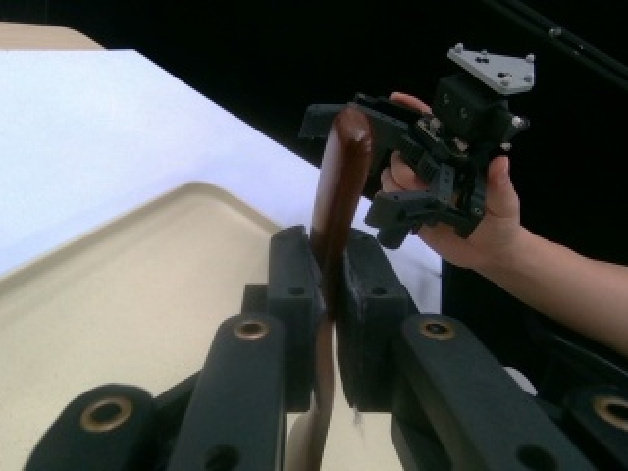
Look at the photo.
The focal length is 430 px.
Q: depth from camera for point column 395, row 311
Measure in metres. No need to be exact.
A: From where the picture was taken, point column 395, row 311 is about 0.08m away.
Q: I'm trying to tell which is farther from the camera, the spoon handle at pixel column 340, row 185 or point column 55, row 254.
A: Given the spoon handle at pixel column 340, row 185 and point column 55, row 254, the farther one from the lens is point column 55, row 254.
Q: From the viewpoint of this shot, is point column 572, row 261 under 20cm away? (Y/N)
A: N
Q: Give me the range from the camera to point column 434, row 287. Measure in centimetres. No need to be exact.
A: Point column 434, row 287 lies at roughly 48cm from the camera.
